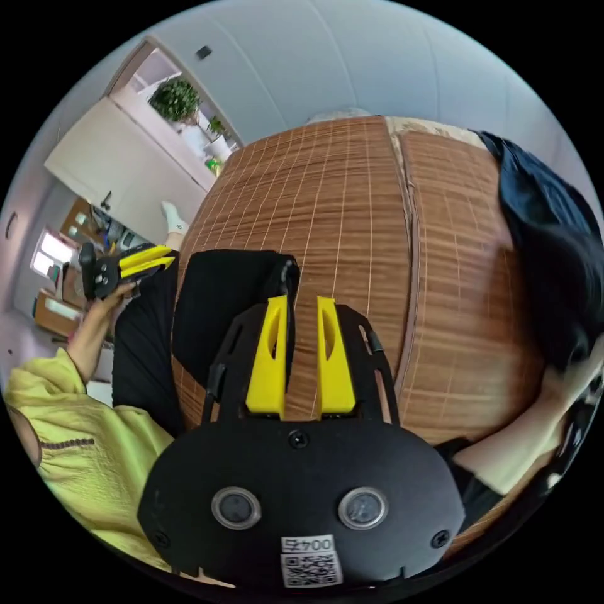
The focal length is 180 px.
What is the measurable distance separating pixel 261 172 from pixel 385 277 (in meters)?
0.63

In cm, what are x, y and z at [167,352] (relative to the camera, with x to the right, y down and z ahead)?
(-46.5, 15.2, 48.1)

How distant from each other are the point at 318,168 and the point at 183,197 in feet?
6.70

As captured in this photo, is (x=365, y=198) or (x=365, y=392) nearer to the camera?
(x=365, y=392)

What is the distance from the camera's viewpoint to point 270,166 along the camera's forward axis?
0.56m

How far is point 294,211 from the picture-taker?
43.6 centimetres

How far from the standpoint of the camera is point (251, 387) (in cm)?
6.6

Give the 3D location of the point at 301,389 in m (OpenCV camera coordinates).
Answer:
(-0.008, 0.154, 0.314)

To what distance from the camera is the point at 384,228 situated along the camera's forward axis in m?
0.33

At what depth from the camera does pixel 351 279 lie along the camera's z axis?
331 millimetres

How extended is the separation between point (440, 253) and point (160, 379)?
81.6 cm

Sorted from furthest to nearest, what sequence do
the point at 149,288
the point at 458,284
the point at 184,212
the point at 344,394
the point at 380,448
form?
1. the point at 184,212
2. the point at 149,288
3. the point at 458,284
4. the point at 344,394
5. the point at 380,448

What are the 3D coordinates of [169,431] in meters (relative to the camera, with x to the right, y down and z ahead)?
(-0.434, 0.398, 0.378)

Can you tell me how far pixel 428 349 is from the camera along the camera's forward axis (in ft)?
0.82

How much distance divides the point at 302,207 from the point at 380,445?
0.50 metres

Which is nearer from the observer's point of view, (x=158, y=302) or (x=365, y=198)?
(x=365, y=198)

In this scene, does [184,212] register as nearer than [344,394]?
No

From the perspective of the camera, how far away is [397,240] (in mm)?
314

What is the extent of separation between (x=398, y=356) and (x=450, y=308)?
0.13m

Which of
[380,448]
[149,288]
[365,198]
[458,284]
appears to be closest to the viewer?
[380,448]

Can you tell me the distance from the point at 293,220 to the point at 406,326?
36.4 centimetres

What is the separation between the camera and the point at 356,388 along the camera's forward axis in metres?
0.07

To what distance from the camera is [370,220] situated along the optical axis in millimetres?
348
